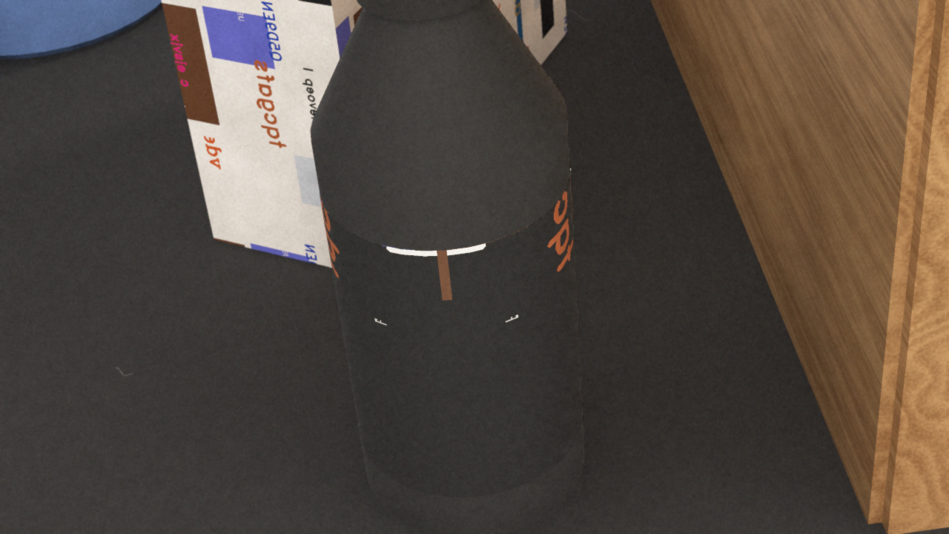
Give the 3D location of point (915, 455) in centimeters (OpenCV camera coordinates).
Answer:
(10.5, 4.5, 39.2)

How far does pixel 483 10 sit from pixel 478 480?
12.0cm

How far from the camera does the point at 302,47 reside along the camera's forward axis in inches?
18.15

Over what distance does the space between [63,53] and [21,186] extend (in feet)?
0.293

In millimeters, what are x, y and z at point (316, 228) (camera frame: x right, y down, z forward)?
(-48, -12, 503)

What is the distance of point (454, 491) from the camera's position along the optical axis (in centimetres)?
40.8

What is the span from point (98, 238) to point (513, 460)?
193 mm

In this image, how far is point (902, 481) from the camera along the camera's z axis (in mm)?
397

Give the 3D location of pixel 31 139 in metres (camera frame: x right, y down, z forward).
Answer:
(-0.157, -0.045, 0.585)

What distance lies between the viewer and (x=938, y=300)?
363 millimetres

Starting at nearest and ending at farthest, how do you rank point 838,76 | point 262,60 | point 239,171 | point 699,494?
point 838,76, point 699,494, point 262,60, point 239,171

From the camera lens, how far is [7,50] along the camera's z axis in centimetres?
62.5

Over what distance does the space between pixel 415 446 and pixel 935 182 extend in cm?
13.9

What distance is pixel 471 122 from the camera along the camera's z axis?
1.150ft

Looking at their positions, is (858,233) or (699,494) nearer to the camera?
(858,233)

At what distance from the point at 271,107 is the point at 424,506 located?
0.134 meters

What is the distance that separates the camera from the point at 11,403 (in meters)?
0.473

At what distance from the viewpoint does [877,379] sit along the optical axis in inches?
15.18

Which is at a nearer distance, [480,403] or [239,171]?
[480,403]

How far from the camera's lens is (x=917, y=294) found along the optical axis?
361 mm

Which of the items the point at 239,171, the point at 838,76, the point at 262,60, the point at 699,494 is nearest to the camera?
the point at 838,76

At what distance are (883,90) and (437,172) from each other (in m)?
0.097
